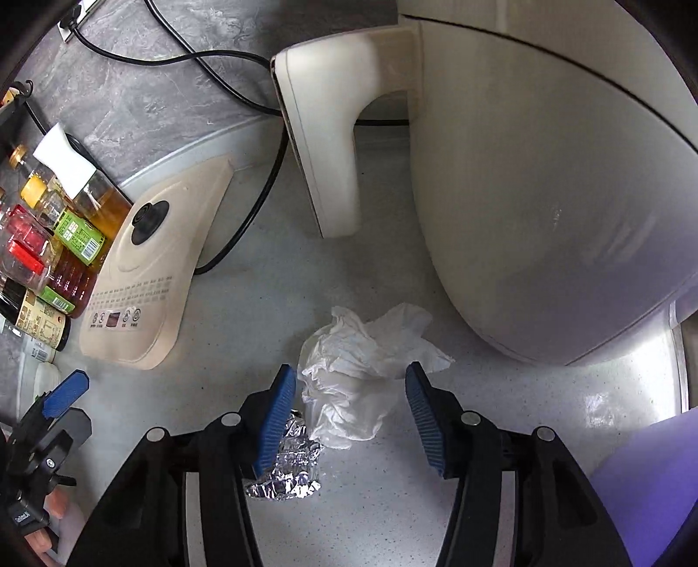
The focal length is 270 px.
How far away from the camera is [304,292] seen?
0.169 metres

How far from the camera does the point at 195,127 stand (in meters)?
0.213

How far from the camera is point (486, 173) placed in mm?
61

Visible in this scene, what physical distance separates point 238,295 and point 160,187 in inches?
8.34

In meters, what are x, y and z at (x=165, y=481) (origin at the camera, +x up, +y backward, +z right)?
(-0.050, -0.048, -0.050)

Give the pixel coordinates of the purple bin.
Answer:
[654,489]

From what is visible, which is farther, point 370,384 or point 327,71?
point 370,384

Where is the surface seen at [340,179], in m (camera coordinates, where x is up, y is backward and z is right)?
(0.055, -0.114, -0.004)

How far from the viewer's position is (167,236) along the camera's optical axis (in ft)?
0.629

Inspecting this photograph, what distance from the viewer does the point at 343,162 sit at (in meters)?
0.106

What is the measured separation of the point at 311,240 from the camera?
18.8 centimetres

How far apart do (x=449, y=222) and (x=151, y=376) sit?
0.230 metres

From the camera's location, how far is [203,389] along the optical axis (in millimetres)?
153

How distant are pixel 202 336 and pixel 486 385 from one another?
0.185m

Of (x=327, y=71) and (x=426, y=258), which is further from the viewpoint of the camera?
(x=426, y=258)

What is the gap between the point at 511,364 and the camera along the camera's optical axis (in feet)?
0.404

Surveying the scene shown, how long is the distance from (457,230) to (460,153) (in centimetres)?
3.4

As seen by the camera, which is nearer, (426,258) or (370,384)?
(370,384)

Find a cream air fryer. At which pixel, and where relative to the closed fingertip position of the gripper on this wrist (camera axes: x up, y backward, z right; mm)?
(545, 174), offset (64, 87, 42)

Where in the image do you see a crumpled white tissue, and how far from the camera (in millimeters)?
[355,371], 127 millimeters
